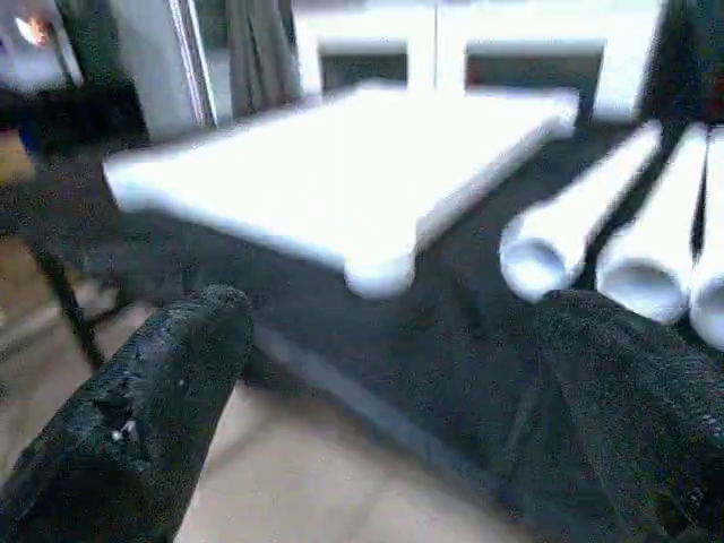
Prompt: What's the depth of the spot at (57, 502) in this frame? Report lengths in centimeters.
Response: 5.2 centimeters

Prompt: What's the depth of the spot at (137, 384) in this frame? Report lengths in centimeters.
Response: 6.5 centimeters

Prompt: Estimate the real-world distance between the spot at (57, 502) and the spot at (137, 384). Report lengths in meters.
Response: 0.017 meters

